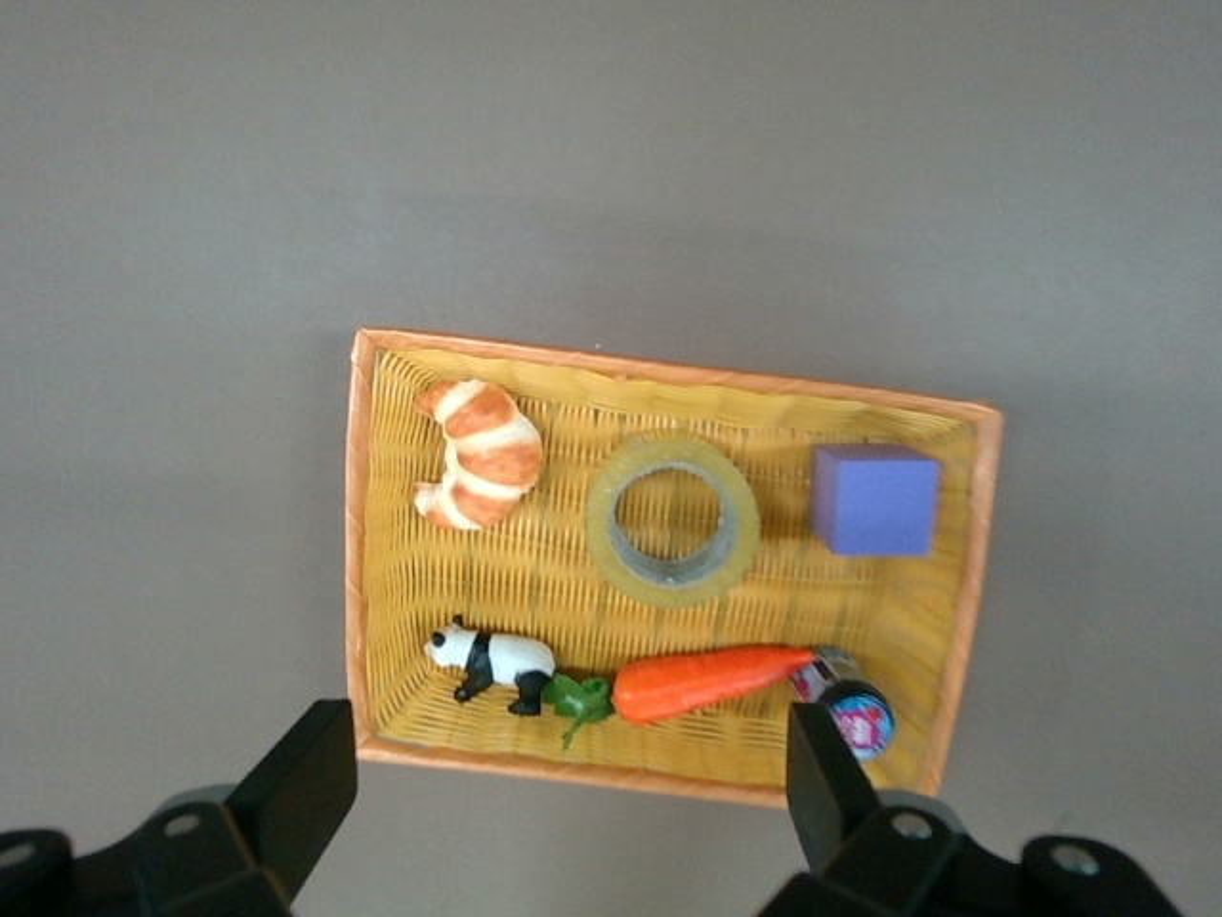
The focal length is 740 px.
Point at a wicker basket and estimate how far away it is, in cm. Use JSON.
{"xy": [520, 577], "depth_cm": 52.8}
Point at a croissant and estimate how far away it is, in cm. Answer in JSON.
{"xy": [493, 447], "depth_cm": 46.3}
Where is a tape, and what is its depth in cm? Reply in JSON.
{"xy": [655, 581], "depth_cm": 48.2}
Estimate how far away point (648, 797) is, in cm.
56.8
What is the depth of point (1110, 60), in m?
0.467
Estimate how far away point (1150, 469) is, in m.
0.517
